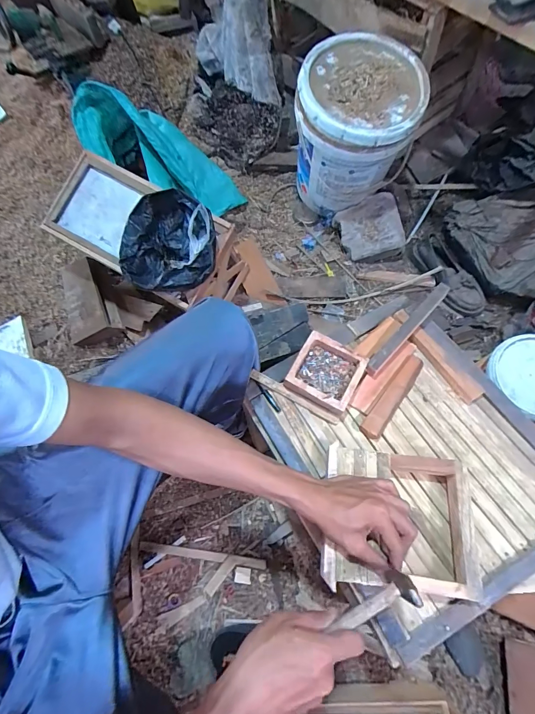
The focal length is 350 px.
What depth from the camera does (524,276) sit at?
0.932 metres

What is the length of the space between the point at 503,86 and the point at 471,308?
828 mm

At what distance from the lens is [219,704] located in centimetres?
27.6

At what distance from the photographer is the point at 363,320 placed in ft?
1.961

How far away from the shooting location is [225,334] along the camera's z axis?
0.423 m

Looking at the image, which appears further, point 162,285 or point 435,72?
point 435,72

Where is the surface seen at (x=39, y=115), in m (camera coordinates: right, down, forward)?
(-0.811, -0.858, 1.248)

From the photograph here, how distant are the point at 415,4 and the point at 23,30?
121.4cm

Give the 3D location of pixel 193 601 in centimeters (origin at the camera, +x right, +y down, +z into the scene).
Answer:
(-15.0, 49.7, 71.4)

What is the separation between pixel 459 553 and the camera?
1.378 ft

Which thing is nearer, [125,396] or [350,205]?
[125,396]

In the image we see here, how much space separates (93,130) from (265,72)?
55.6 centimetres

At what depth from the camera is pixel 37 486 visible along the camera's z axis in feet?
1.297

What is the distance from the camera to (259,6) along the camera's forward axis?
0.962 metres

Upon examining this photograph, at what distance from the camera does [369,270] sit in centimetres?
105.9

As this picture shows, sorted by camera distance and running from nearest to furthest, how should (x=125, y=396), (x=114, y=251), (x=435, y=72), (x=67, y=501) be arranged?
(x=125, y=396)
(x=67, y=501)
(x=114, y=251)
(x=435, y=72)

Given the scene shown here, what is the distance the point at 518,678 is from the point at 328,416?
62.3cm

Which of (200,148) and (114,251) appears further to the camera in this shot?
(200,148)

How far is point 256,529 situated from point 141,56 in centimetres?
145.0

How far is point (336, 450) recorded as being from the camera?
47.1cm

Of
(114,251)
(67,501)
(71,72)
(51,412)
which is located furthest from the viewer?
(71,72)

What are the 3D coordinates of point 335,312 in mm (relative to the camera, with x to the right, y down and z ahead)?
(193, -126, 993)

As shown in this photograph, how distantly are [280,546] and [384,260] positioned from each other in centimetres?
85.3
